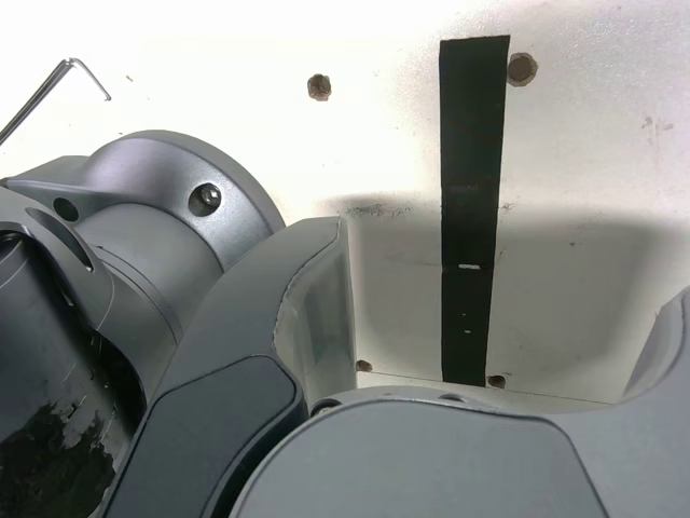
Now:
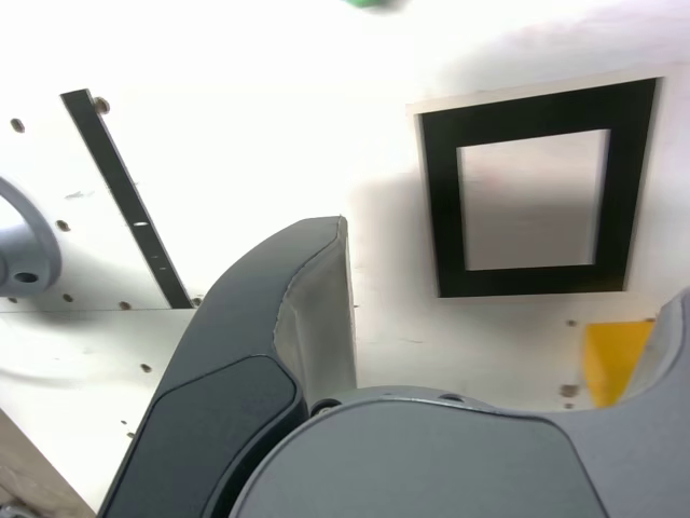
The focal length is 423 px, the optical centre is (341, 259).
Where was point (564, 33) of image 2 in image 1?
out of view
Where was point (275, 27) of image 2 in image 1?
out of view
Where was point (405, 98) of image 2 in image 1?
out of view
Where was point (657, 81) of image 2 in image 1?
out of view
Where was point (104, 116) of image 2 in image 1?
[510, 90]
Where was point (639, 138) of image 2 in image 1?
out of view
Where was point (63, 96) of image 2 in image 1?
[446, 45]
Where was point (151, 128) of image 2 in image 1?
[602, 123]
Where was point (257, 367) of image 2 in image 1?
on the gripper
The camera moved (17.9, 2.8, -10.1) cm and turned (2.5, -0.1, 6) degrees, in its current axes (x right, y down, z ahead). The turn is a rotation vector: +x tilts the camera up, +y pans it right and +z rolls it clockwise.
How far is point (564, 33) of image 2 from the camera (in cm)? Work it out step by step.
Same point in image 1: out of view, so can't triangulate
Estimated depth ≈ 16.6 cm
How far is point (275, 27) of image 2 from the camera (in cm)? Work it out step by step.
Same point in image 1: out of view, so can't triangulate
Estimated depth ≈ 18.8 cm
